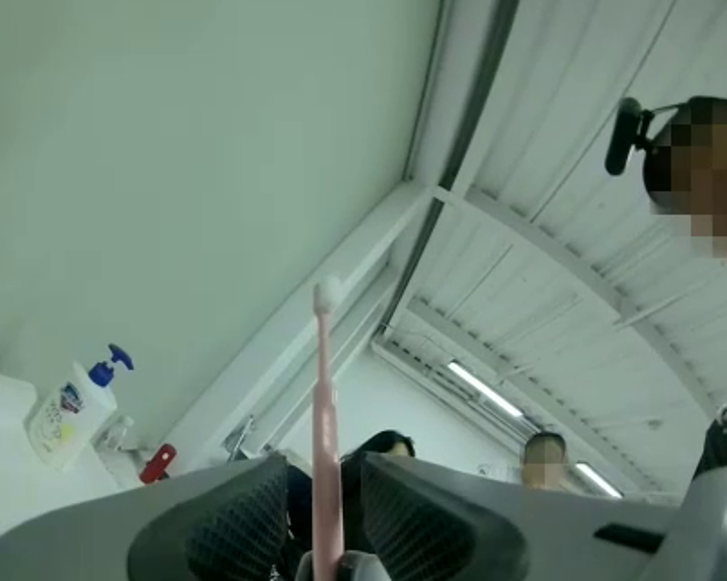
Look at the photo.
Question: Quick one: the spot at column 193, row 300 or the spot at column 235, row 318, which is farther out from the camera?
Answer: The spot at column 235, row 318

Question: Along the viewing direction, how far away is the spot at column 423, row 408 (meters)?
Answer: 3.78 meters

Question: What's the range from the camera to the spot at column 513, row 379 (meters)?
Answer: 3.03 meters

